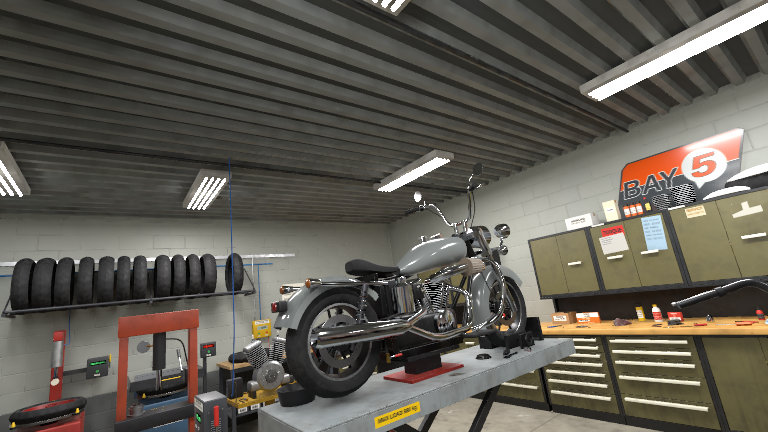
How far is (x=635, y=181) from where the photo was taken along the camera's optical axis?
4051 mm

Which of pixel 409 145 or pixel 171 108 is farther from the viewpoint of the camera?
pixel 409 145

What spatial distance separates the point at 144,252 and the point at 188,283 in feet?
2.379

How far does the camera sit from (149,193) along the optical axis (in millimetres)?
4241

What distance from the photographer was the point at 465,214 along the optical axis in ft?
19.794

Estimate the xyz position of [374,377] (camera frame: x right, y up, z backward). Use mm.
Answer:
(-67, -1139, -2501)

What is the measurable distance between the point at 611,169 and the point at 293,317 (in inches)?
163.54

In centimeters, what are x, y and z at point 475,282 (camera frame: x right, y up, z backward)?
(76.4, -55.5, -296.1)

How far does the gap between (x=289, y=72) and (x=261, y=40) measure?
1.099ft

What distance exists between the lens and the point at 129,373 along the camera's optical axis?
4.566 meters

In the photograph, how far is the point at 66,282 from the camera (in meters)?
3.961

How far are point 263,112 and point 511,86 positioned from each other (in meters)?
2.087

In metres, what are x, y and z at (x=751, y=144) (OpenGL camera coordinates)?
(3.451, 0.671, -3.330)

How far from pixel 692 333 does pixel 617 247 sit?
3.450 feet

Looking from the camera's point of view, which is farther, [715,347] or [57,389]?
[57,389]

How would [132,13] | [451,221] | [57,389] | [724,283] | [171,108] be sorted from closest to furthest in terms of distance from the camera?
[132,13], [171,108], [724,283], [57,389], [451,221]

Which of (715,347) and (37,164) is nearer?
(715,347)

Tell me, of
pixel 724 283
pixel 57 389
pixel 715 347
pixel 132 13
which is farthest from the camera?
pixel 57 389

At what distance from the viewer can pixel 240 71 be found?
7.597ft

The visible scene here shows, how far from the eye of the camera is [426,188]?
17.415 ft

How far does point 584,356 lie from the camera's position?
3.745 metres

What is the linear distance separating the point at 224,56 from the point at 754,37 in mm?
3836

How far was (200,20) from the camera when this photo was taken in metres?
1.945
